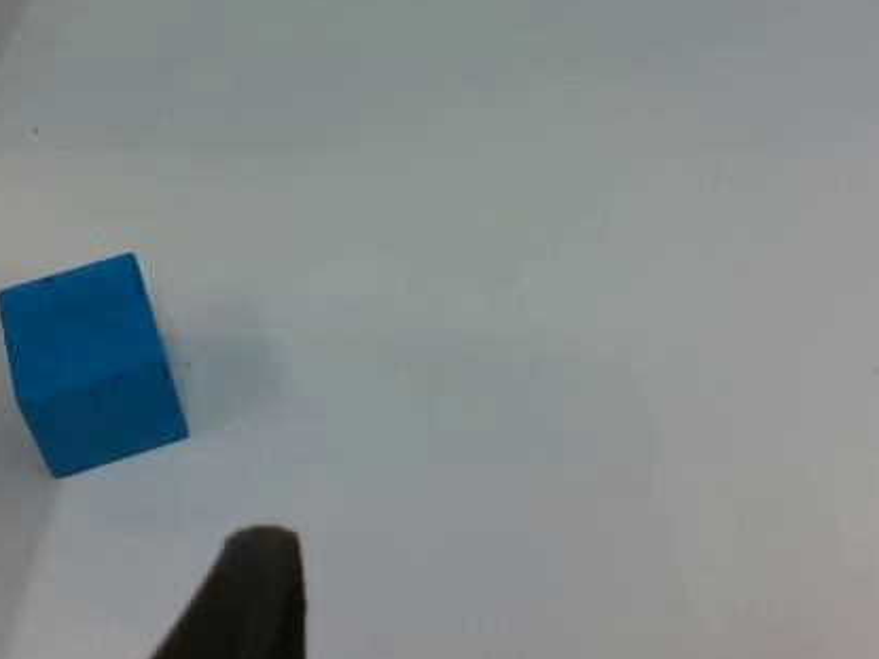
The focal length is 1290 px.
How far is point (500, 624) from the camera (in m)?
0.40
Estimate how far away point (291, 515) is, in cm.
42.9
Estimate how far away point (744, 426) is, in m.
0.44
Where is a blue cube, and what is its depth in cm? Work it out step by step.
Position in the image: (94, 359)
Edges: (59, 271), (116, 460)
Span in the image = √((116 - 59)² + (460 - 271)²) = 197 px
Real span ≈ 6.8 cm
Depth = focal length · real span / span in the image = 1290 · 6.8 / 197 = 44.5 cm
